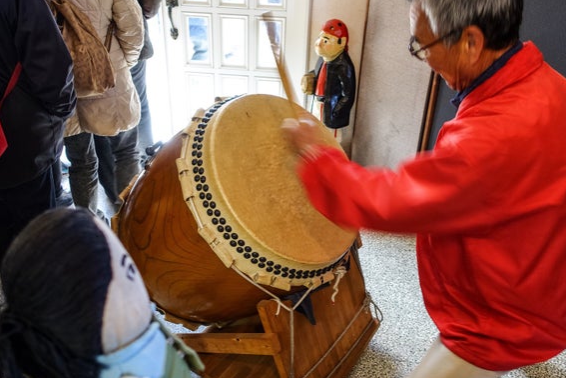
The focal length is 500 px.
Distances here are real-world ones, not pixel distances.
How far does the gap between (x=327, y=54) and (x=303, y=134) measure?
1.34 m

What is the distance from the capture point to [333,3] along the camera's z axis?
2.60 m

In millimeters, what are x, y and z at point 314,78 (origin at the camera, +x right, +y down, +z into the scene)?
(161, -557, 2515)

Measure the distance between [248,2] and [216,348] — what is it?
194cm

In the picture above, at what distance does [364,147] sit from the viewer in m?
2.76

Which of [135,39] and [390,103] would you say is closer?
[135,39]

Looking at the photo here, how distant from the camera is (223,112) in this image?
1.23 metres

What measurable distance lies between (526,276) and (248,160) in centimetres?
64

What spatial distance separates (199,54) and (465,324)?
2377mm

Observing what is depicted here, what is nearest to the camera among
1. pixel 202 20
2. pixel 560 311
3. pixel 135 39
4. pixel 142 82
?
pixel 560 311

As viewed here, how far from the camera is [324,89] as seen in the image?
2463 mm

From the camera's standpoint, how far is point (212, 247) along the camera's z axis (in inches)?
46.4

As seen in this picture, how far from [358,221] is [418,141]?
154 cm

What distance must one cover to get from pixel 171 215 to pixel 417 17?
0.73 metres

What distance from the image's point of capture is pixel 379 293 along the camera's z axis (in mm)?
2051

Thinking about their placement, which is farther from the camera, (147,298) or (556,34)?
(556,34)

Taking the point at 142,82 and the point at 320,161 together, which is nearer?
the point at 320,161

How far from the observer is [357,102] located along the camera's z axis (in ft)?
8.97

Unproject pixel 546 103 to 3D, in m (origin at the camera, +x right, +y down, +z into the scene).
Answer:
(0.45, -0.15, 0.86)

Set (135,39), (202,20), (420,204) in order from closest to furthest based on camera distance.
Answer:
(420,204) → (135,39) → (202,20)

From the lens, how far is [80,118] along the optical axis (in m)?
1.90

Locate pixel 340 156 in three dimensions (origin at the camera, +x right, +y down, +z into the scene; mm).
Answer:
(112, -63, 969)

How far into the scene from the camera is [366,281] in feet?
6.96
